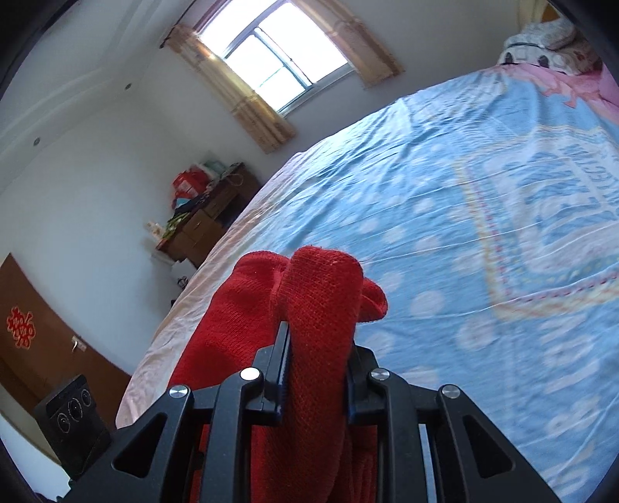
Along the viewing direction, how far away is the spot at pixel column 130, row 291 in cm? 167.9 centimeters
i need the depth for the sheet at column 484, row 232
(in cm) 19.1 centimeters
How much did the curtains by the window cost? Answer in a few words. Can't tell from a photo.
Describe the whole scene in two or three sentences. My black gripper is holding a piece of red fabric beside a bed covered with a patterned, mostly light blue sheet. Behind it, a bright window with tan curtains is set in a pale wall, and a cluttered wooden desk stands in the corner. A brown door with a red decoration is on the left.
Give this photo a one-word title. Bedroom
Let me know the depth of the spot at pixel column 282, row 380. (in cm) 7.7 centimeters
